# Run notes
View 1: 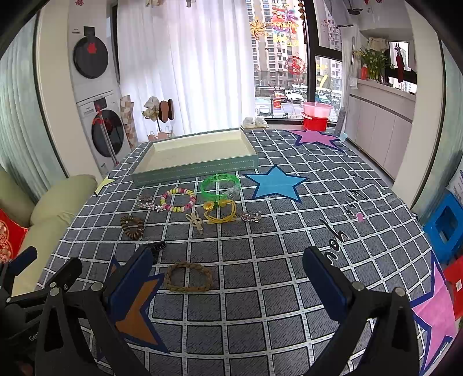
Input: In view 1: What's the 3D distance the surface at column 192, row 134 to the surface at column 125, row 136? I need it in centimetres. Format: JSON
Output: {"result_cm": 160.4}
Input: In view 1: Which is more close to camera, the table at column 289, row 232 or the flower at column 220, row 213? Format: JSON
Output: {"result": "table"}
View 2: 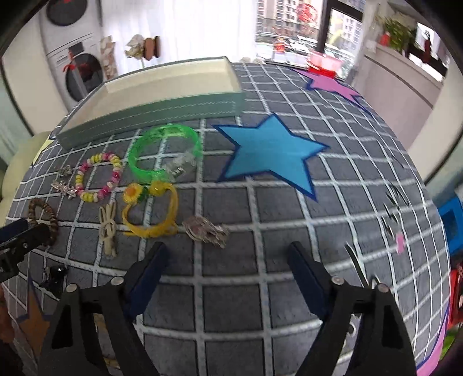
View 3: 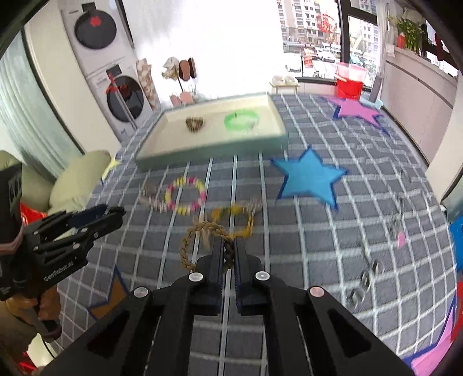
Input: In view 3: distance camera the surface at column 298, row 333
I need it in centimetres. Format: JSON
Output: {"result_cm": 4.0}
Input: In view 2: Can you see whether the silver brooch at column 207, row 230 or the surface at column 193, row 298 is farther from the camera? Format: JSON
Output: {"result": "silver brooch at column 207, row 230"}
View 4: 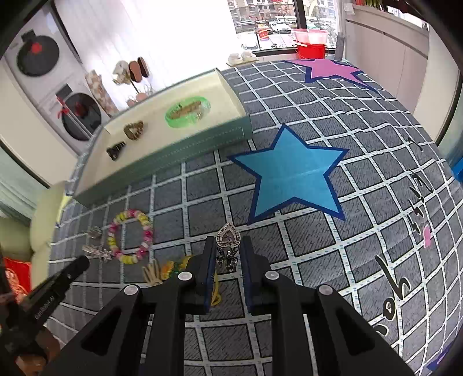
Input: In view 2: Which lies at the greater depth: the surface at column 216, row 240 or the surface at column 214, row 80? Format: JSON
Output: {"result": "surface at column 214, row 80"}
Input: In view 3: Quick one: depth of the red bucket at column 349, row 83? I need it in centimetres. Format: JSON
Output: {"result_cm": 116.0}
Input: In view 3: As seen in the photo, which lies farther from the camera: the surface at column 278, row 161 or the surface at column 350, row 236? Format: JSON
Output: {"result": "surface at column 278, row 161"}
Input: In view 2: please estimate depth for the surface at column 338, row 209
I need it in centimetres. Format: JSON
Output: {"result_cm": 13.5}
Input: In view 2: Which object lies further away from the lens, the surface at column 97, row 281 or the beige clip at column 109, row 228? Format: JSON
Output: {"result": "beige clip at column 109, row 228"}
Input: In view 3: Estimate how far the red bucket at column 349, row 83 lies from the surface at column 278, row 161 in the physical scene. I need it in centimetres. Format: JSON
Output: {"result_cm": 176.6}
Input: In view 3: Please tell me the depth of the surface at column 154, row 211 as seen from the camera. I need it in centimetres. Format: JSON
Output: {"result_cm": 26.1}
